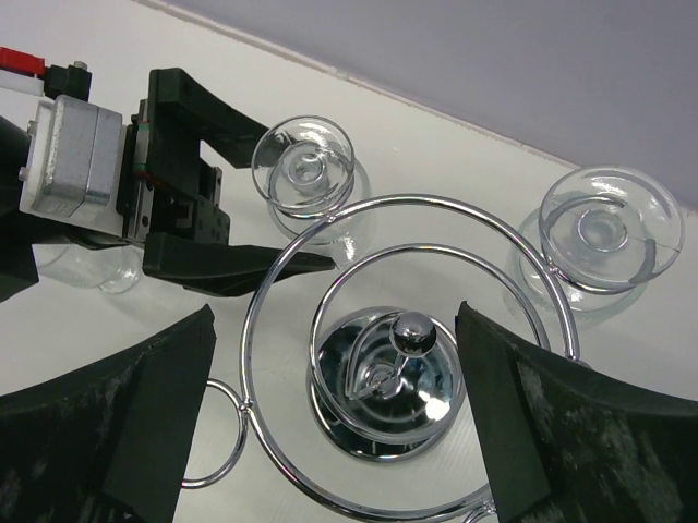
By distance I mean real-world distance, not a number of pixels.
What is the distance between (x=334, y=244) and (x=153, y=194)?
109mm

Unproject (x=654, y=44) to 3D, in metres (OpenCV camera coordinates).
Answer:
(0.230, -0.167, 0.321)

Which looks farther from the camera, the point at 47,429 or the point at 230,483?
the point at 230,483

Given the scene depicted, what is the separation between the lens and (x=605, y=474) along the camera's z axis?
0.062 m

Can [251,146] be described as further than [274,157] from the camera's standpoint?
Yes

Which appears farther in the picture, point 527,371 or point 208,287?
point 208,287

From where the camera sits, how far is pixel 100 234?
0.234m

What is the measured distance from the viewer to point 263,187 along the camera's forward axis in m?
0.233

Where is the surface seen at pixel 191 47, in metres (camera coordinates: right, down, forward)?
(-0.219, -0.295, 0.577)

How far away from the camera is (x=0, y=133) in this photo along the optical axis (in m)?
0.221

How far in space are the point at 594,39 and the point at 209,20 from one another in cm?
48.9

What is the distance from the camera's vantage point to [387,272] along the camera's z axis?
1.477 ft

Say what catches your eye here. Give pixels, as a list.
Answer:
- glass (302, 163)

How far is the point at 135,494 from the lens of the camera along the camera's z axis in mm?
94

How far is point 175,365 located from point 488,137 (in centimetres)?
45.8

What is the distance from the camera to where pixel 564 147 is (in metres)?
0.459

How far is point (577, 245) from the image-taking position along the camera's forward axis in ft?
0.602

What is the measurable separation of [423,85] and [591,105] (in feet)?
0.590
